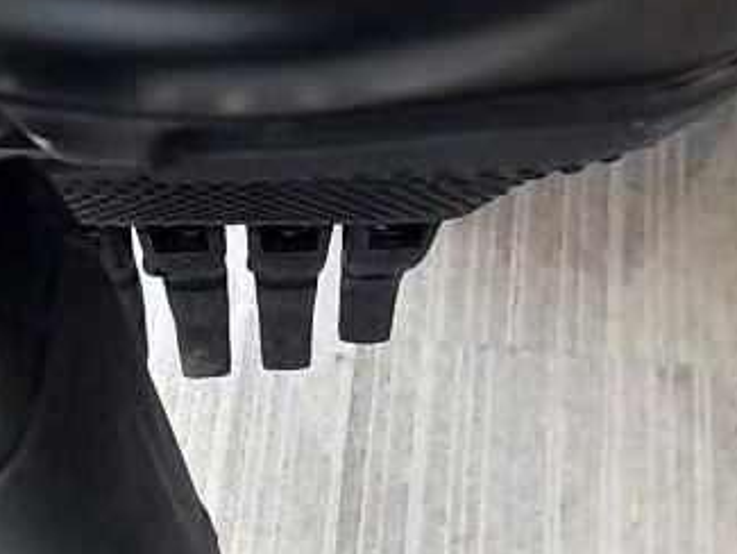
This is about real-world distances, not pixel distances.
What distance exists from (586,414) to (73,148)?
651mm

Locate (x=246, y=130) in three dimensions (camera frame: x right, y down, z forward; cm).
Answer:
(-1.1, -1.3, 5.9)

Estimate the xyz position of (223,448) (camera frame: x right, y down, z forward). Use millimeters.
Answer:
(-144, 170, 660)

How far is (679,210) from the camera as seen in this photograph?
70.0 centimetres

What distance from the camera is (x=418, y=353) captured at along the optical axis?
2.204 feet

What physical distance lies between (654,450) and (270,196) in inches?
25.17

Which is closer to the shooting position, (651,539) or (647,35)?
(647,35)

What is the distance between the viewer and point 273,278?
0.526 ft

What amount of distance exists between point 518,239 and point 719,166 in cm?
20.1

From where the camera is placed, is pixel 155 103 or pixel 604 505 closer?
pixel 155 103

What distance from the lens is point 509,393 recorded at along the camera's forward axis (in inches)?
25.98

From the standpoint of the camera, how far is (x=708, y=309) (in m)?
0.677

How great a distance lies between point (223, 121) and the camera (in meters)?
0.057

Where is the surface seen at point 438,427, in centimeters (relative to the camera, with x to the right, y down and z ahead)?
(6.4, 14.3, 65.4)

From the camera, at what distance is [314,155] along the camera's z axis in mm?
63

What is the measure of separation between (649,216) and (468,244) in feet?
0.560

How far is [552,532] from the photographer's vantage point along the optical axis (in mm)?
631

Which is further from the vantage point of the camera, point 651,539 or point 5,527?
point 651,539

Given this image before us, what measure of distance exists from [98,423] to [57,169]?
0.026m

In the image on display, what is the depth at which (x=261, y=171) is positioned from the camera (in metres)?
0.066

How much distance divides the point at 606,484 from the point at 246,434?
1.092ft
